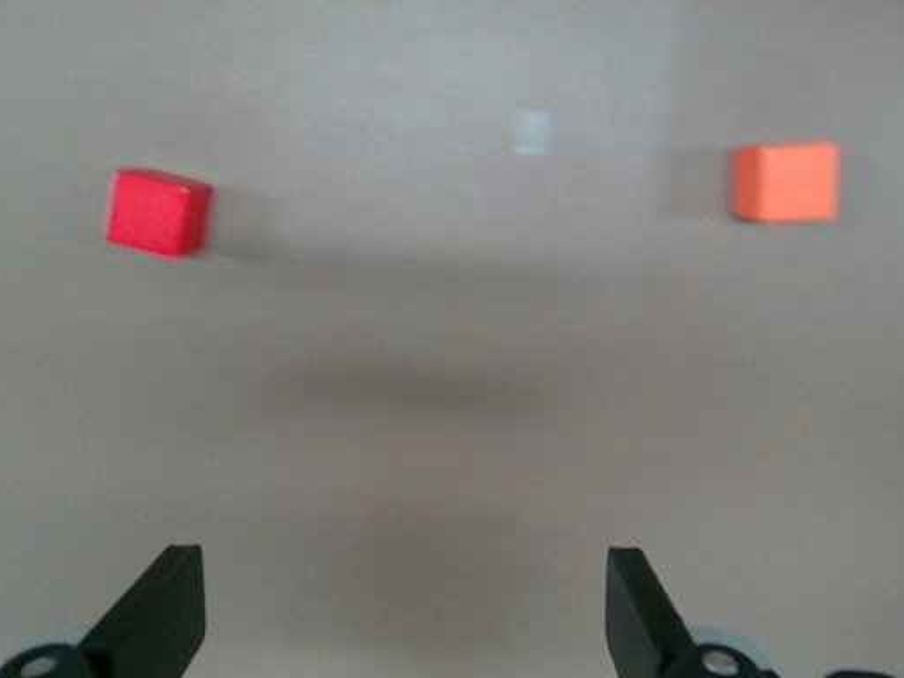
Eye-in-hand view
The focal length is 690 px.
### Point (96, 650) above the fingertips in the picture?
No.

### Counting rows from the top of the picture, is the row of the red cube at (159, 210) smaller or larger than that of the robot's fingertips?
Smaller.

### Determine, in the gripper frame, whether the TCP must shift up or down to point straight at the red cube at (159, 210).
Up.

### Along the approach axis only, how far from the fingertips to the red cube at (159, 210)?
29.6 centimetres.

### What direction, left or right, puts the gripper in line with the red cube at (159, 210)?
Left.

